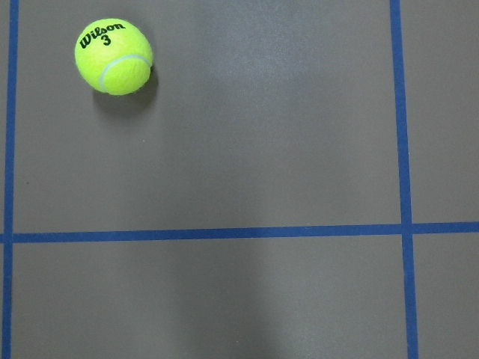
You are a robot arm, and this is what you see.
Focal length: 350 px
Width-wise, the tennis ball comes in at 2.6 inches.
